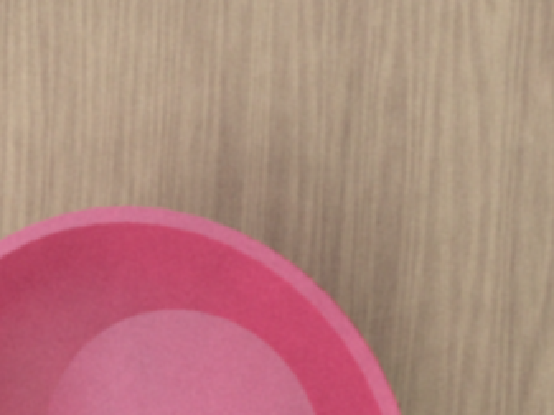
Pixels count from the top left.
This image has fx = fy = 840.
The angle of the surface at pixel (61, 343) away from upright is 49°.
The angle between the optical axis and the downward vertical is 13°.
